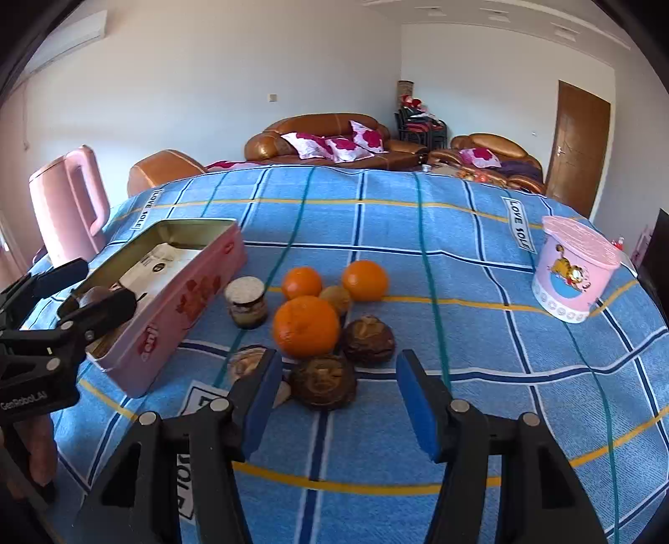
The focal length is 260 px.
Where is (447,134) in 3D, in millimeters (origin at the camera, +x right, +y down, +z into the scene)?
(1718, -2401, 3223)

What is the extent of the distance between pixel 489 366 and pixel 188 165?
1.309 m

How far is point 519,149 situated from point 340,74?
99.61 inches

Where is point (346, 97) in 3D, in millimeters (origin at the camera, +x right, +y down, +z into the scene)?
(127, -2508, 2702)

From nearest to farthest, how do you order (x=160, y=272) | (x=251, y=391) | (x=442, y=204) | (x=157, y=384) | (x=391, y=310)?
(x=251, y=391)
(x=157, y=384)
(x=391, y=310)
(x=160, y=272)
(x=442, y=204)

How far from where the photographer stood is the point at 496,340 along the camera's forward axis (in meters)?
0.181

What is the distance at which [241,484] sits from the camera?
10.5cm

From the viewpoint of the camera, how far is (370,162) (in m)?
2.294

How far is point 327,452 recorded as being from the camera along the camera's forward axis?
12.4cm

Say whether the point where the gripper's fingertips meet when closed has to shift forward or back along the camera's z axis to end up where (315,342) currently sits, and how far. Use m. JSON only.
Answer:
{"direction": "forward", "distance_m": 0.031}

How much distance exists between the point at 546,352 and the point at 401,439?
155 millimetres

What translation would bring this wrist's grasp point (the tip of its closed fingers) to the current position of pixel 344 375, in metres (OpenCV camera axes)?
(0.003, 0.015, 0.017)

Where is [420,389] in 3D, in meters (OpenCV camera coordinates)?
(0.030, 0.036, 0.084)

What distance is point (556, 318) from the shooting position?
19.5cm

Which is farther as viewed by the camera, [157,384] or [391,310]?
[391,310]

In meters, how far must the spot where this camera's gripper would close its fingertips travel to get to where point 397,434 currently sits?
0.060

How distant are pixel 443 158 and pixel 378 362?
10.748 feet

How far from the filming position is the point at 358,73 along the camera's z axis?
2.602 metres

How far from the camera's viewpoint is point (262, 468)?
0.376ft

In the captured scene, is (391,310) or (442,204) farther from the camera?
(442,204)

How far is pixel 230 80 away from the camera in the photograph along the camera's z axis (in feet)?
5.496

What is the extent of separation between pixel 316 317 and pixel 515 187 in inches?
118.22

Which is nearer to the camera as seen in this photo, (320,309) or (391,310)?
(320,309)

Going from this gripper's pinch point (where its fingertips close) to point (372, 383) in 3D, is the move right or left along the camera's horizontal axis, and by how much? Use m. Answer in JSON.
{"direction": "right", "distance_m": 0.022}

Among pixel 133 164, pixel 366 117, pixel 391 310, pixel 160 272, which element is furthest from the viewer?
pixel 366 117

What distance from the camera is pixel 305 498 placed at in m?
0.102

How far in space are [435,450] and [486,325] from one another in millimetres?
169
